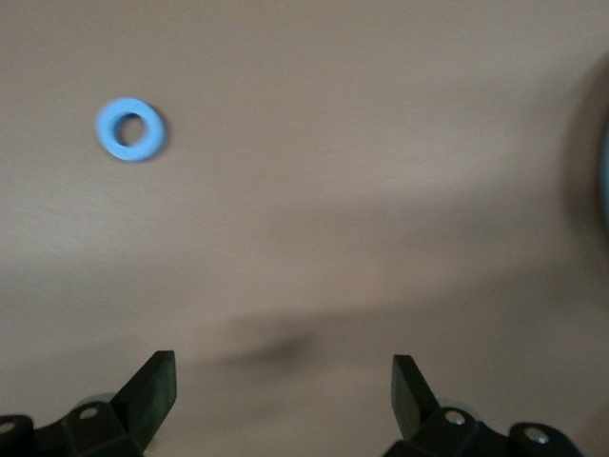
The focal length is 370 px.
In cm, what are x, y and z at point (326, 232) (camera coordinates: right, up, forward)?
(1.1, 0.0, 21.7)

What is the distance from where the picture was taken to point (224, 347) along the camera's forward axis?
0.705 feet

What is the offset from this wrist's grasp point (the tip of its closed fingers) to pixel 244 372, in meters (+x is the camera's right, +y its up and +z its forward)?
(-0.027, -0.020, 0.053)

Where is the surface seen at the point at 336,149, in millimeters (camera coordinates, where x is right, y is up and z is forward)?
(17, 49, 215)

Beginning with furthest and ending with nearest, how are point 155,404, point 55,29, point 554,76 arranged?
point 554,76 > point 55,29 > point 155,404

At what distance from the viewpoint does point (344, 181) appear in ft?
0.709

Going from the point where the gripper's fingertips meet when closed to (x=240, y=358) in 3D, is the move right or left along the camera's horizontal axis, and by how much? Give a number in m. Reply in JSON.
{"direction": "left", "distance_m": 0.029}

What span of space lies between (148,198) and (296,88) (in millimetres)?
105

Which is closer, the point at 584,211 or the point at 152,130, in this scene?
the point at 152,130

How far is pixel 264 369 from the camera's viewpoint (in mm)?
218

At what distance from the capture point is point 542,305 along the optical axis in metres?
0.231

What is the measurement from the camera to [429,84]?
21.8 centimetres

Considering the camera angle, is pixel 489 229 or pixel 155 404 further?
pixel 489 229

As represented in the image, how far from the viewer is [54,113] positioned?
0.200 metres

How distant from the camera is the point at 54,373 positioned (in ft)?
0.678

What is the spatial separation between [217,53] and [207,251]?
0.367 feet

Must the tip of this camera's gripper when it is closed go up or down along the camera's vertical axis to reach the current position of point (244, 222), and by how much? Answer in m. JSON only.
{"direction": "up", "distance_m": 0.068}

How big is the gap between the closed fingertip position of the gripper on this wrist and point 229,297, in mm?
65

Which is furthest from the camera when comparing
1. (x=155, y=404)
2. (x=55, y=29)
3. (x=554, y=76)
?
(x=554, y=76)

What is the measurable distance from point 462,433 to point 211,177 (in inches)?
6.67

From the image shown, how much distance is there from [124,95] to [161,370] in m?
0.152

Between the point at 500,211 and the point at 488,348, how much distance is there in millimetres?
86

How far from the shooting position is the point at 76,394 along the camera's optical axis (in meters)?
0.208

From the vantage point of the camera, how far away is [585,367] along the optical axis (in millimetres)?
236

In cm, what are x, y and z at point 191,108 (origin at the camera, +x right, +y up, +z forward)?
(-6.5, 7.0, 20.6)

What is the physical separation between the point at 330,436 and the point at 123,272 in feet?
0.514
